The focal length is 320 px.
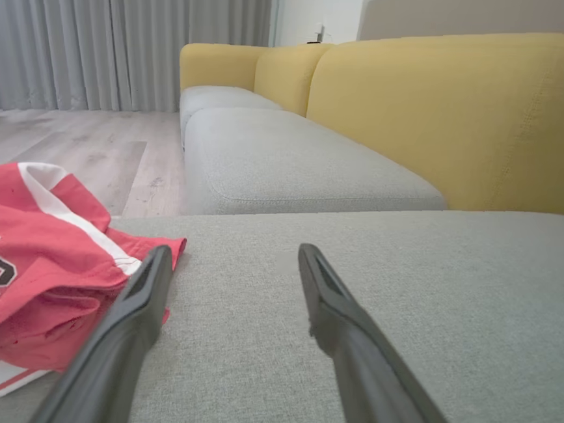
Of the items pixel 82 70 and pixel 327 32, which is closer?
pixel 327 32

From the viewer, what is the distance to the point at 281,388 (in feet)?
0.70

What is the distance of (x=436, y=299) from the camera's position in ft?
1.05

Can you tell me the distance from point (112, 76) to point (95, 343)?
149.82 inches

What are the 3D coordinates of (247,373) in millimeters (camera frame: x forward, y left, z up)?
(218, 24, -115)

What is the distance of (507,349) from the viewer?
0.27 m

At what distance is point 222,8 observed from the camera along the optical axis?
3.23 meters

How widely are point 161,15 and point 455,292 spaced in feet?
12.04

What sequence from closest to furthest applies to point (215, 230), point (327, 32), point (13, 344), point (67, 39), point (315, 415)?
point (13, 344)
point (315, 415)
point (215, 230)
point (327, 32)
point (67, 39)

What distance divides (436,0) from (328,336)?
1.61 metres

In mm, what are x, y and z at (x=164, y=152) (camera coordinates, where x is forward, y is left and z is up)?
(1998, 756, 384)

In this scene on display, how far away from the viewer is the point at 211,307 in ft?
0.88

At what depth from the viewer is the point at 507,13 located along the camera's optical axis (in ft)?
3.47

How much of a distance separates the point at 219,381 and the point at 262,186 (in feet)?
1.60

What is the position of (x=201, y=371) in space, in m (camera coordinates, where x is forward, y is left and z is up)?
(0.213, 0.056, -0.114)

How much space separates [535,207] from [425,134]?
0.999ft

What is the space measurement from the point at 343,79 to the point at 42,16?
3.13 meters

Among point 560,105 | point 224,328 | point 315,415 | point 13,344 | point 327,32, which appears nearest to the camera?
point 13,344

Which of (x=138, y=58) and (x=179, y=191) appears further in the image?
(x=138, y=58)

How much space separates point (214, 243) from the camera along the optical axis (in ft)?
1.22

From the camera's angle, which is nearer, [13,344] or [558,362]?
[13,344]

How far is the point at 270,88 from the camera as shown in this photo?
7.357 ft

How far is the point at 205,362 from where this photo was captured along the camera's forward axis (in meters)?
0.22
